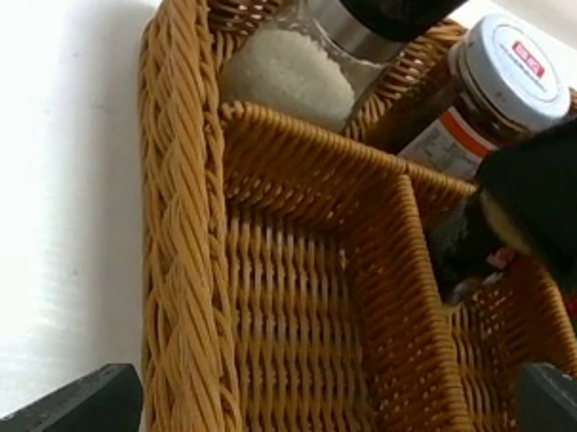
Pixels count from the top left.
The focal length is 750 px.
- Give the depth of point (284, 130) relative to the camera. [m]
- Its depth is about 0.303 metres.
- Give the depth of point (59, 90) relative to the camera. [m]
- Its depth is about 0.335 metres.
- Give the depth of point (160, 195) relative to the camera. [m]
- Its depth is about 0.302 metres.
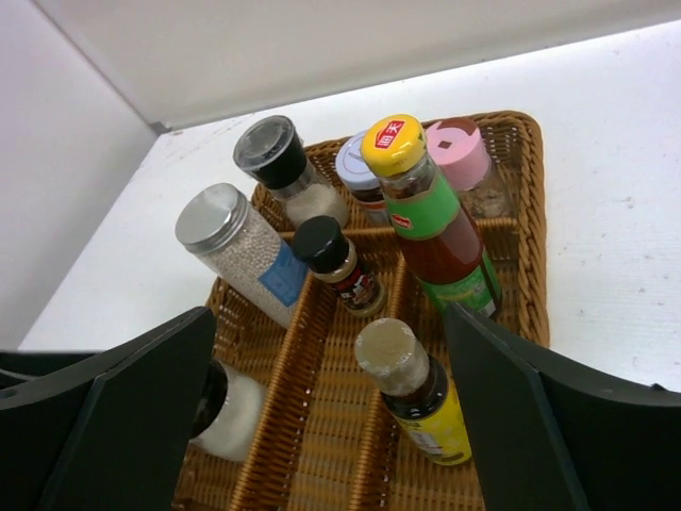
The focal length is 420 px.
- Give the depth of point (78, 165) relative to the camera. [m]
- Its depth is about 0.754 metres.
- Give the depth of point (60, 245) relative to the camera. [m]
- Its depth is about 0.727 metres.
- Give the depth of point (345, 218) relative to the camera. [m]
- Its depth is about 0.446 metres.
